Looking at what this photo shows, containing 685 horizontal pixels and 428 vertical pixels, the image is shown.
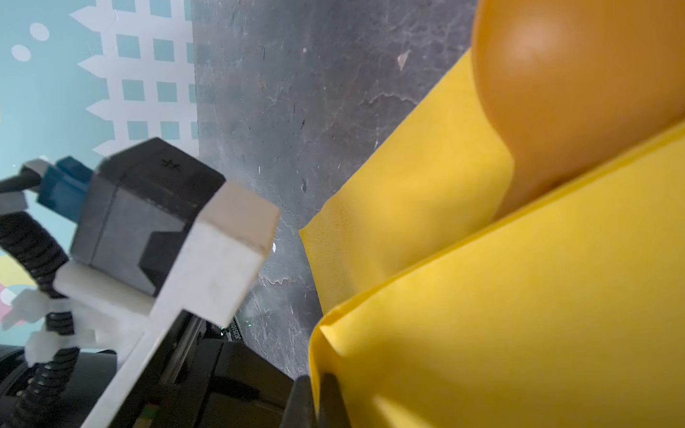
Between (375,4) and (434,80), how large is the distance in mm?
42

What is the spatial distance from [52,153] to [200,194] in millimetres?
571

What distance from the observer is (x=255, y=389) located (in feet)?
0.406

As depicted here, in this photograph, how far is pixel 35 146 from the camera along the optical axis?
45.3cm

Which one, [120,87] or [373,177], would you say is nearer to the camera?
[373,177]

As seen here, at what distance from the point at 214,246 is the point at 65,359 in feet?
0.248

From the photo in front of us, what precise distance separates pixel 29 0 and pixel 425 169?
0.595 meters

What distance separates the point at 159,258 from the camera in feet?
0.261

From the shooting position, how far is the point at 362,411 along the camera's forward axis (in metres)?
0.087

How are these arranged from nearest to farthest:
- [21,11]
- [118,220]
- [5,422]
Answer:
[118,220], [5,422], [21,11]

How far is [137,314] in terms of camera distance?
8.1cm

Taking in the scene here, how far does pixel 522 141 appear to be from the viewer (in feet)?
0.254

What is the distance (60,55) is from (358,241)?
0.558 meters

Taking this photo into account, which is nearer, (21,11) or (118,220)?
(118,220)

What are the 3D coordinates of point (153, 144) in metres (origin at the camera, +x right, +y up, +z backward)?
(-0.056, 0.019, -0.090)

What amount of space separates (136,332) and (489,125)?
108 mm

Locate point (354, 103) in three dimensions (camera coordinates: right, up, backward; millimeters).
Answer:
(4, 44, -138)

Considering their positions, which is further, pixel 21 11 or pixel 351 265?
pixel 21 11

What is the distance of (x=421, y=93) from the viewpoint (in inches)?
4.19

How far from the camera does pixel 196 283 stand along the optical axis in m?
0.081

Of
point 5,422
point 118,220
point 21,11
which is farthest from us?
point 21,11

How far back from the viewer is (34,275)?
0.085 m

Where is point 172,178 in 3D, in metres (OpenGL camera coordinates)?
(-0.045, 0.009, -0.082)
